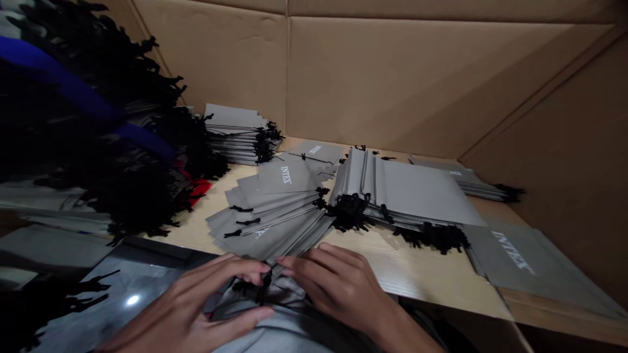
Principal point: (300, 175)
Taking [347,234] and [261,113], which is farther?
[261,113]

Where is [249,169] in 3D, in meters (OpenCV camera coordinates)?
(-0.156, -0.023, 0.476)

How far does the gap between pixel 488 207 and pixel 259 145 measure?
0.639m

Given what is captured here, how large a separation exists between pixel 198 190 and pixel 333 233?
1.135 ft

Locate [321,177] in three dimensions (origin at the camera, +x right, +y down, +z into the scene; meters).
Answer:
(0.064, 0.010, 0.457)

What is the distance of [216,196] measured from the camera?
1.235 ft

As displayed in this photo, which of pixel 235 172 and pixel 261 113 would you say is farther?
pixel 261 113

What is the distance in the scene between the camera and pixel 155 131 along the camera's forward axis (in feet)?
0.854

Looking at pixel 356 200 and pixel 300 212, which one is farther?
pixel 300 212

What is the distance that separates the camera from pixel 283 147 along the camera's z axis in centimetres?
59.9

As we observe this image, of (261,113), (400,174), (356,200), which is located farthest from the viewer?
(261,113)

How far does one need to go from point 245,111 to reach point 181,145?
346mm

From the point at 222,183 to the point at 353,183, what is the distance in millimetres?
336

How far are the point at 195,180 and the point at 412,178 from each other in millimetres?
489

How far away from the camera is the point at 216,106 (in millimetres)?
535

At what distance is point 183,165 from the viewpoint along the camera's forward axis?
33.0 centimetres

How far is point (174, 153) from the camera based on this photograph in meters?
0.301

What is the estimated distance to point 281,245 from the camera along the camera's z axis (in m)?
0.252

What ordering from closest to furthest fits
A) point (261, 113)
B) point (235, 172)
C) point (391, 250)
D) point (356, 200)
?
point (356, 200) < point (391, 250) < point (235, 172) < point (261, 113)

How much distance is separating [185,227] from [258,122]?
1.556 ft

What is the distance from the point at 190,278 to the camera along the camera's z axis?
0.165m

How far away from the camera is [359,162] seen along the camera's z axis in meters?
0.322

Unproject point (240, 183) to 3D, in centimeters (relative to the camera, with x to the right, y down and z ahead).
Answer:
(-16.0, 3.0, 42.1)
